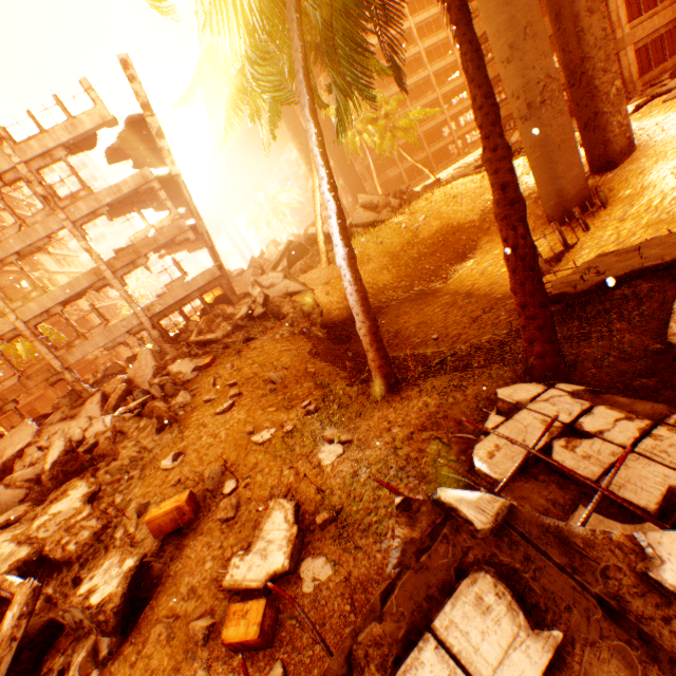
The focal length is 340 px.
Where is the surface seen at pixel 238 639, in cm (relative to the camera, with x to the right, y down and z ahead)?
(-102, 310, 347)

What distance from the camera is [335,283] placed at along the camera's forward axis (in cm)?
1736

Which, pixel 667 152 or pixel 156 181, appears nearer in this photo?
pixel 667 152

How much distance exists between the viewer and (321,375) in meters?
9.58

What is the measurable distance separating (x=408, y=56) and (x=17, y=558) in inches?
2340

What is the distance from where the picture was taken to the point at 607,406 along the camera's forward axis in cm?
386

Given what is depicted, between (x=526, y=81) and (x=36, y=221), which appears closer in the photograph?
(x=526, y=81)

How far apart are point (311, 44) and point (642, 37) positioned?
872 inches

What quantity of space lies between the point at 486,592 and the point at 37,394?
49615mm

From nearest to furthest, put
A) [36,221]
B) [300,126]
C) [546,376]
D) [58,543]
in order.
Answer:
[546,376], [58,543], [36,221], [300,126]

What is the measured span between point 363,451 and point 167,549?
142 inches

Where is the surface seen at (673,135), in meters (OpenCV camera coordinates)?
(12.88, -7.77, 12.98)

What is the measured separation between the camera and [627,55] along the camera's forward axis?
19609mm

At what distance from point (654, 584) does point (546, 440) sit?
178 cm

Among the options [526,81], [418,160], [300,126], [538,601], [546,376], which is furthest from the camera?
[418,160]

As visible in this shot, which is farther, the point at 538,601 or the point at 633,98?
the point at 633,98

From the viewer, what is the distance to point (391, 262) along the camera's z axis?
17828 millimetres

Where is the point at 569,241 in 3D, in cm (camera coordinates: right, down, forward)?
(864, -360, 1260)

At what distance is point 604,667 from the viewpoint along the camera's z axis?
6.03 ft

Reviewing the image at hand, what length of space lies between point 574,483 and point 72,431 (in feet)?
41.3

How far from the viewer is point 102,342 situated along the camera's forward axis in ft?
62.4

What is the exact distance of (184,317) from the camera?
20219 mm

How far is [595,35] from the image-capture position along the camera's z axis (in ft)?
40.7
